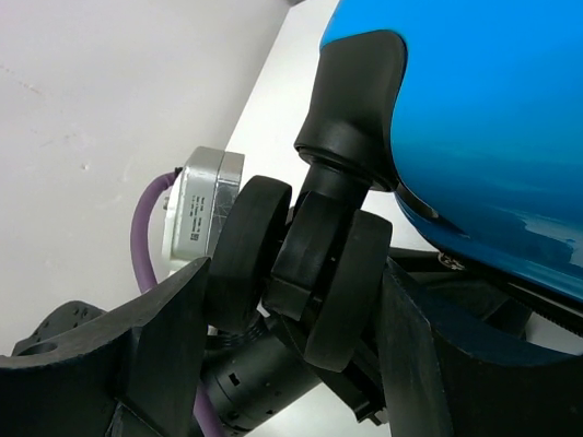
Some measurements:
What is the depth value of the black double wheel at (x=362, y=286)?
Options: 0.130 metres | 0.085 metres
0.130 metres
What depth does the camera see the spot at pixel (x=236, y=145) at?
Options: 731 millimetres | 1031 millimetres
731 millimetres
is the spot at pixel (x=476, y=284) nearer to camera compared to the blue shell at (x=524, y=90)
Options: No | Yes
No
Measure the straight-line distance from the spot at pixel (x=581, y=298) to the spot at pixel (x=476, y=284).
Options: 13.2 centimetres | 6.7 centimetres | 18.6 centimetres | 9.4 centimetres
9.4 centimetres
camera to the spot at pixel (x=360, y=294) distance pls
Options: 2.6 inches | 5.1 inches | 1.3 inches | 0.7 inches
5.1 inches
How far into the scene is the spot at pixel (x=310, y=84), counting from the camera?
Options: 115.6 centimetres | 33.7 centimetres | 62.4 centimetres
62.4 centimetres
